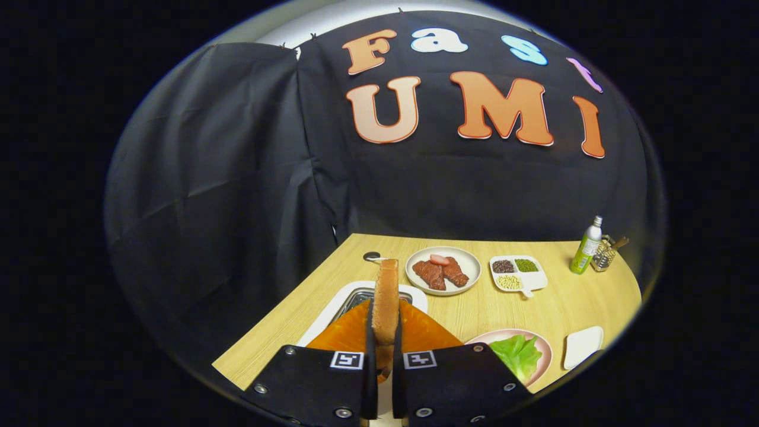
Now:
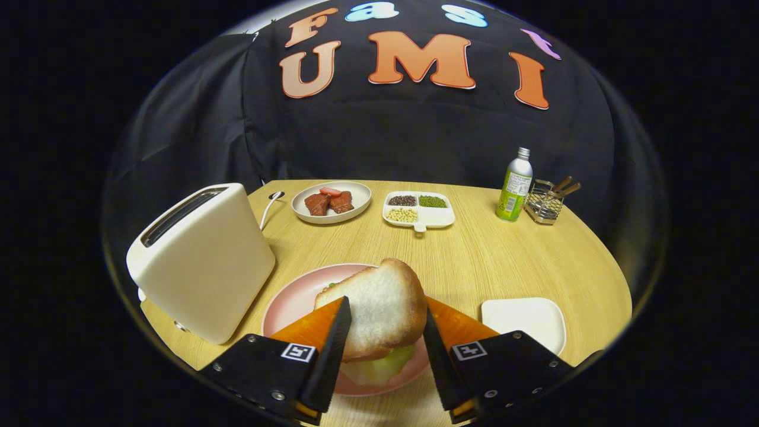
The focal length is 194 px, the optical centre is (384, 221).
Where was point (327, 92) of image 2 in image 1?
[411, 141]
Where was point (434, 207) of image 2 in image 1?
[530, 271]
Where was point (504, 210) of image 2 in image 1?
[577, 267]
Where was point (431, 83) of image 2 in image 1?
[516, 140]
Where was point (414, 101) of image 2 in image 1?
[500, 159]
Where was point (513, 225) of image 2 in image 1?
[581, 276]
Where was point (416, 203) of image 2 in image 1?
[515, 268]
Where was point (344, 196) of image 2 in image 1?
[452, 264]
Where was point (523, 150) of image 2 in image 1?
[597, 219]
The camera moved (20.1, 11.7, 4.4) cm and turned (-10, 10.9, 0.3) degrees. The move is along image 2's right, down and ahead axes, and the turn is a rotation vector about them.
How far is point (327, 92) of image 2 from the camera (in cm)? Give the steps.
Match in image 1: (411, 141)
Lens distortion: too large to triangulate
Depth ~ 59.4 cm
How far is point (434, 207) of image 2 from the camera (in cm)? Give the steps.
Match in image 1: (530, 271)
Lens distortion: too large to triangulate
Depth ~ 47.6 cm
